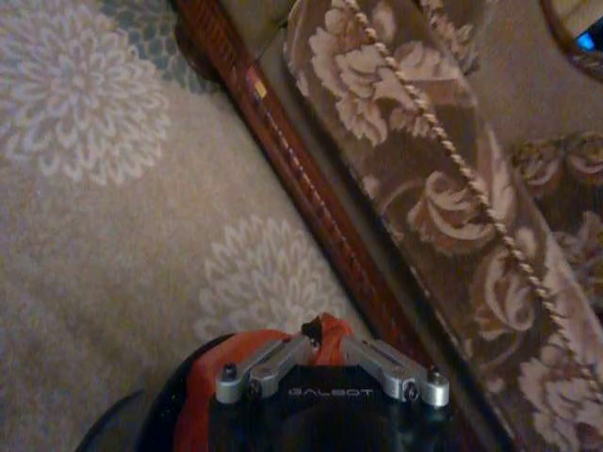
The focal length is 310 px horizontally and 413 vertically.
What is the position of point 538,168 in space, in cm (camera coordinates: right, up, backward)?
(78.1, 15.2, -101.9)

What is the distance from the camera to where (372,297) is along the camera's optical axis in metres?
0.77

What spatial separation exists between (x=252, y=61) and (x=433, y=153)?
0.42m

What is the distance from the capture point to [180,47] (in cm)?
77.8

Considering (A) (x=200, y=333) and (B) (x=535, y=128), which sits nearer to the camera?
(A) (x=200, y=333)

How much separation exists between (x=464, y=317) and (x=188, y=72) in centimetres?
76.1

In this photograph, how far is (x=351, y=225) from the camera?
0.74 metres

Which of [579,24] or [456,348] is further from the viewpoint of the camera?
[579,24]

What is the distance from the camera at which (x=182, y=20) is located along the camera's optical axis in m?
0.75

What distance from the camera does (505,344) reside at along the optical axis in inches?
22.86

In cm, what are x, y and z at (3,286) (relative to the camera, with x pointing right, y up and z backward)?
(-39.9, -5.8, -40.4)

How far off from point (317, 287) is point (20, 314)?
23.10 inches

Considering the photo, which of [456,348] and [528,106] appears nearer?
[456,348]

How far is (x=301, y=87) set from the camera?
583mm

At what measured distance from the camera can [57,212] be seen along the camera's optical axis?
18.62 inches

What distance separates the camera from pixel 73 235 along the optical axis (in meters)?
0.48

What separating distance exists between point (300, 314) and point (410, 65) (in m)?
0.47
